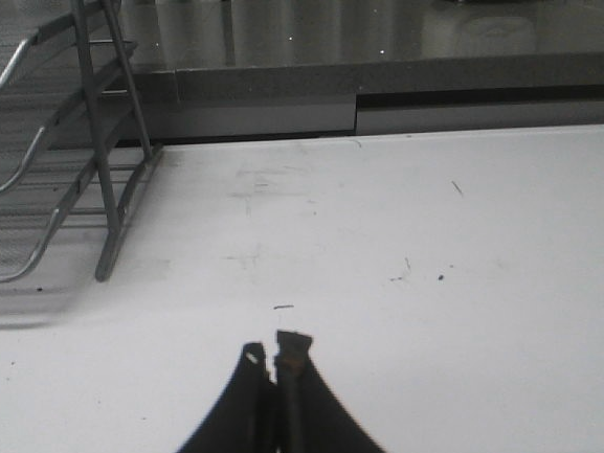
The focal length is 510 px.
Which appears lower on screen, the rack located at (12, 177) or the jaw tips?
The jaw tips are lower in the image.

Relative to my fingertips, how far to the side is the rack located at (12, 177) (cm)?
Something like 17.5cm left.

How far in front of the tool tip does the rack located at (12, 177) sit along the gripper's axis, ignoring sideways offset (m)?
Around 0.242m to go.

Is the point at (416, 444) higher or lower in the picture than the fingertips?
The point at (416, 444) is lower in the picture.

